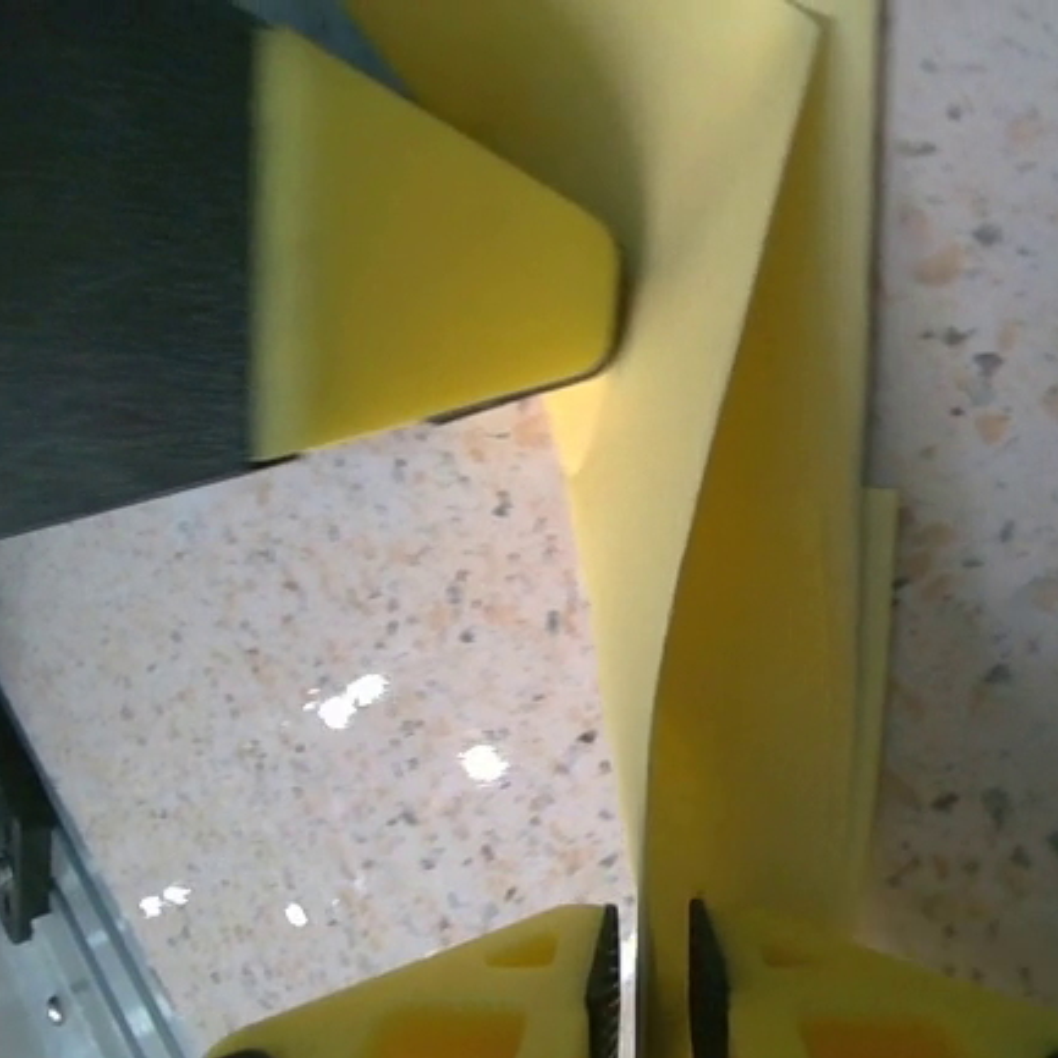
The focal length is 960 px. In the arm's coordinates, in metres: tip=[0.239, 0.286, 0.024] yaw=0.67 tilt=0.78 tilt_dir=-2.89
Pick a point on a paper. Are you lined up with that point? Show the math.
Paper: at (739, 563)
Going straight down, the gripper lands at: (672, 941)
Offset right in the image ≈ -0.001 m
Offset up in the image ≈ 0.037 m
Image right, in the arm's axes = (cos(yaw), sin(yaw)) = (cos(0.67), sin(0.67)) = (0.784, 0.621)
Image up, in the arm's axes = (-sin(yaw), cos(yaw)) = (-0.621, 0.784)
Move = offset right × image right + offset up × image up = -0.001 × (0.784, 0.621) + 0.037 × (-0.621, 0.784) = (-0.024, 0.028) m
Goal = tip + move = (0.239, 0.286) + (-0.024, 0.028) = (0.215, 0.314) m
Length of the move = √((-0.024)² + 0.028²) = 0.037 m
Lined up (within 0.02 m)? 0.037 ≥ 0.02, so no
